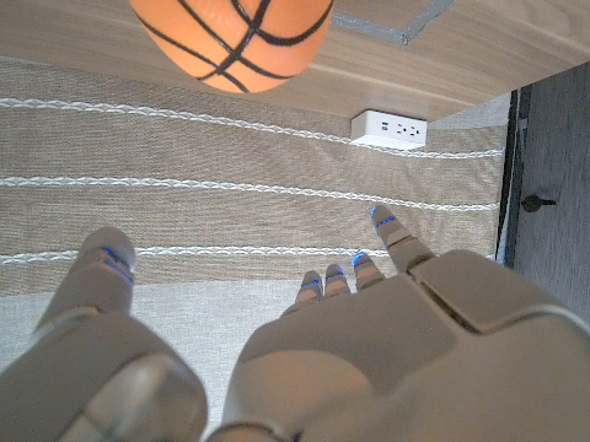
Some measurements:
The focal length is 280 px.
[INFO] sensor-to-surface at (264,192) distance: 503 millimetres
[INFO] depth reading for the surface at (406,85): 395 millimetres
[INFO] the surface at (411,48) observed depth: 313 millimetres
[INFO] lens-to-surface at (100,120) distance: 462 millimetres
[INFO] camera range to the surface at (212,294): 492 millimetres
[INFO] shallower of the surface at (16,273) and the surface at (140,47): the surface at (140,47)
